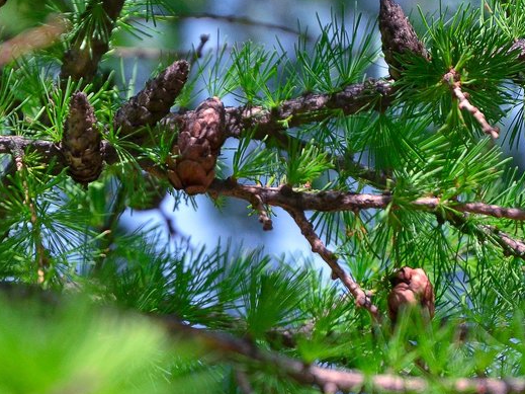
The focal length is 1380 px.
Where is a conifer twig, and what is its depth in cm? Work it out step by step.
Pixel: (333, 262)
Endpoints: (287, 208), (378, 320)
Size in pixels = sqrt((378 - 287)^2 + (320 - 208)^2) = 144 px
True size ≈ 4.4 cm
Depth = focal length * true size / size in pixels = 1380 * 4.4 / 144 = 42.2 cm
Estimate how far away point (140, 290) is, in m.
0.420
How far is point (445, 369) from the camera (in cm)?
33.9
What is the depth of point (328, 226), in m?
0.457
